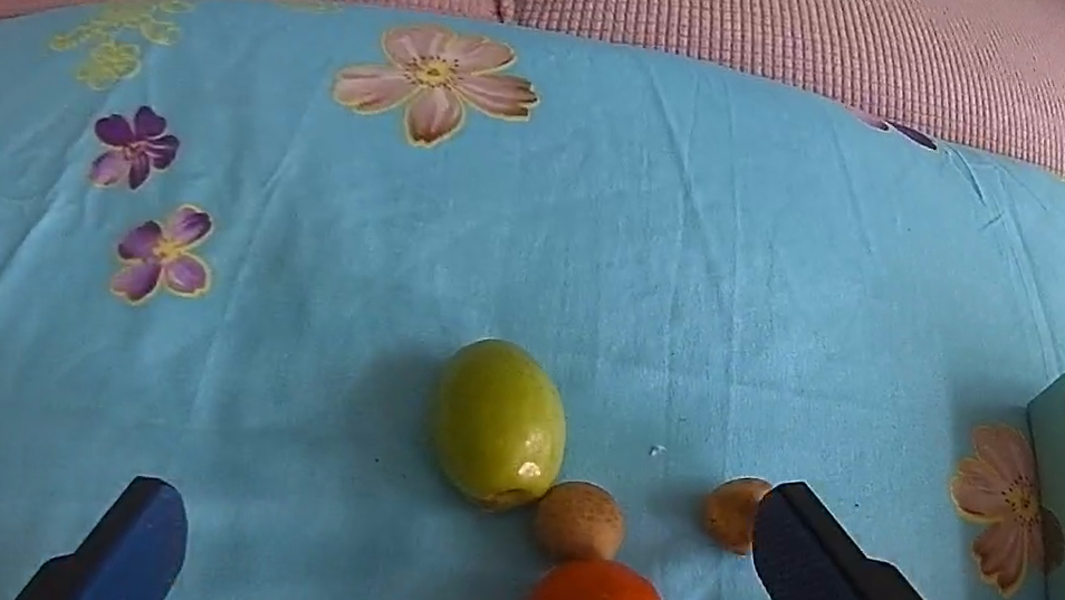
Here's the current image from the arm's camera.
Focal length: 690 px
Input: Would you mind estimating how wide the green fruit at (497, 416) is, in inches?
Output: 1.5 inches
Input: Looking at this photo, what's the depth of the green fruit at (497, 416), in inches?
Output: 7.3 inches
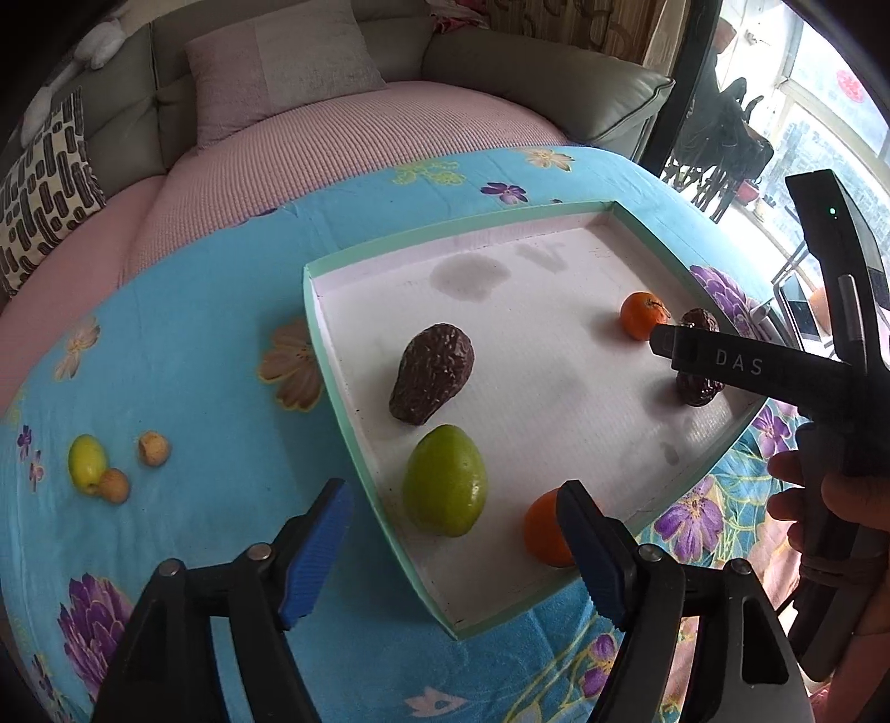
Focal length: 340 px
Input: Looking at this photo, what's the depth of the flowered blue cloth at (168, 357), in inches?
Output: 7.8 inches
